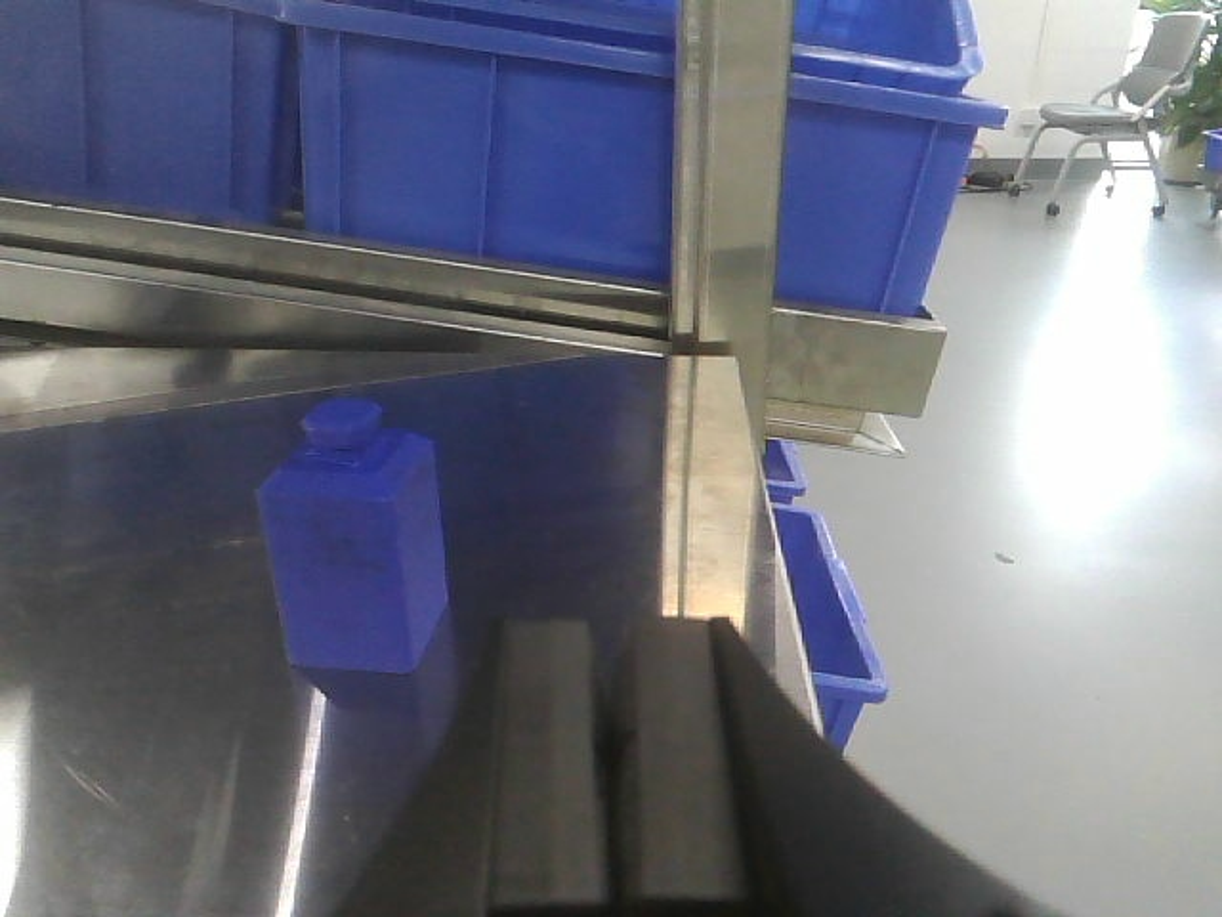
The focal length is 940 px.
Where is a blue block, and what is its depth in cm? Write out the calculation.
Pixel: (350, 507)
Edges: (338, 400), (366, 670)
Size in pixels = sqrt((366 - 338)**2 + (670 - 400)**2) = 271 px
Real size ~ 9.2 cm
Distance = focal length * real size / size in pixels = 940 * 9.2 / 271 = 31.9 cm
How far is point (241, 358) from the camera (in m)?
0.589
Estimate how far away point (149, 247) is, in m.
0.631
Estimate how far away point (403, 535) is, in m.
0.301
